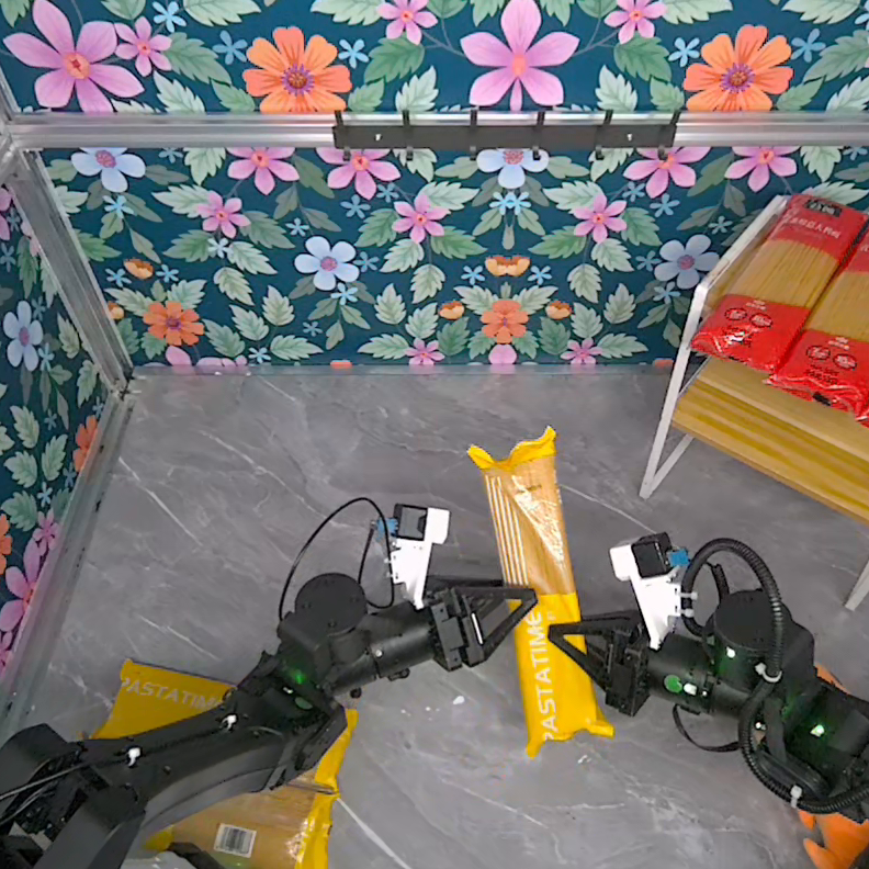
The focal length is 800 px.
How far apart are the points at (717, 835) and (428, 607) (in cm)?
40.9
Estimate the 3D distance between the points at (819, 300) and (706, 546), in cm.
32.7
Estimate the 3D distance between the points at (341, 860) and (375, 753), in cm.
10.9
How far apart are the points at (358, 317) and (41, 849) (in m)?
0.873
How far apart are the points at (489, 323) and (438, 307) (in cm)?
8.2
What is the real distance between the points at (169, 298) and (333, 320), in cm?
23.7
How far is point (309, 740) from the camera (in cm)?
64.7
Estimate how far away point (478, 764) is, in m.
0.869
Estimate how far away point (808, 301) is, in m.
0.802
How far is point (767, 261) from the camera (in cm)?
83.5
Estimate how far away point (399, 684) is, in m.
0.928
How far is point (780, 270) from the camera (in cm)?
82.7
